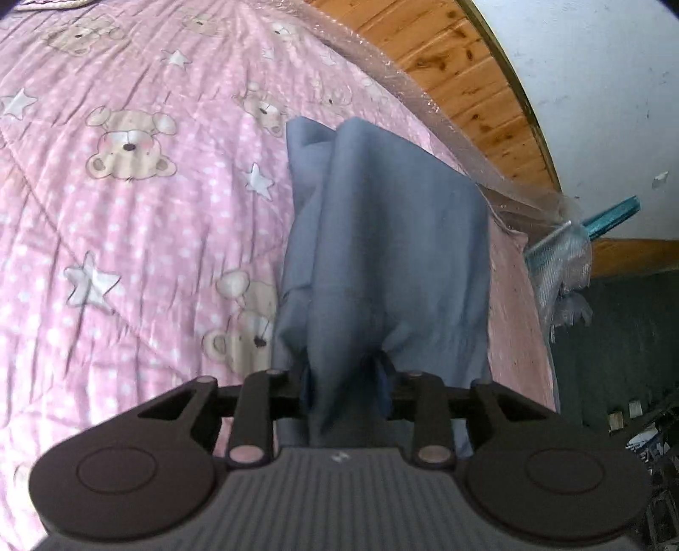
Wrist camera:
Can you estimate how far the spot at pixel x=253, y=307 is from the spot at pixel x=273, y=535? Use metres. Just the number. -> 0.136
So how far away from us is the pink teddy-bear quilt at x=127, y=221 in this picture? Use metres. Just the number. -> 0.127
